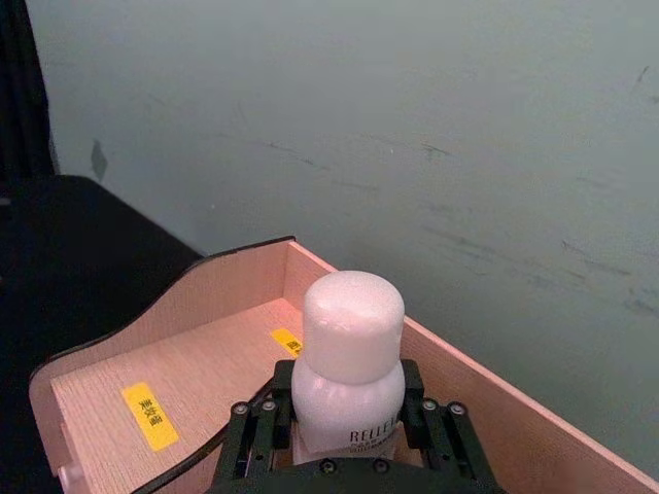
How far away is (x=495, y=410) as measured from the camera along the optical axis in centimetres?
21.3

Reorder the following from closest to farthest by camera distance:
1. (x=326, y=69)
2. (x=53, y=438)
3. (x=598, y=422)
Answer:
(x=53, y=438)
(x=598, y=422)
(x=326, y=69)

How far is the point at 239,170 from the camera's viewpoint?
0.46m

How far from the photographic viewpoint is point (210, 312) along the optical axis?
11.85 inches

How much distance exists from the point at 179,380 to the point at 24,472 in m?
0.13

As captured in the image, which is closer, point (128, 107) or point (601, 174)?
point (601, 174)

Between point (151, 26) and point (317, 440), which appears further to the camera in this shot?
point (151, 26)

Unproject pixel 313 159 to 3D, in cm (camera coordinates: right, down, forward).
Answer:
(-1.3, -8.3, 38.1)

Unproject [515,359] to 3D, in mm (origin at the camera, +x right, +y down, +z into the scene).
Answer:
(142, 85, 303)

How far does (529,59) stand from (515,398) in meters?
0.20

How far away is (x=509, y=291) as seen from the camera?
292 millimetres

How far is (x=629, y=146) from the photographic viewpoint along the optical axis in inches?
8.76

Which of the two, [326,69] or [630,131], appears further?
[326,69]

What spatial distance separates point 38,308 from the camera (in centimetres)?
41.8

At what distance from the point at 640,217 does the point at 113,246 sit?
1.863 feet

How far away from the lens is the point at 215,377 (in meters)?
0.26

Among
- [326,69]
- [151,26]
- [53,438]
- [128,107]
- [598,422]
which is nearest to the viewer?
[53,438]

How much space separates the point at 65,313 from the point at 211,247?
18.7 cm

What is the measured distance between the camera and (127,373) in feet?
0.82

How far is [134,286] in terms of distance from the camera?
0.47 metres

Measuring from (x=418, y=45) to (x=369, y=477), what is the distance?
277mm

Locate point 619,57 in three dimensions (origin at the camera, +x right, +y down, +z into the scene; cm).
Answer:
(15.6, -10.2, 21.5)

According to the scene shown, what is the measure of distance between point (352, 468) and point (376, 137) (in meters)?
0.27
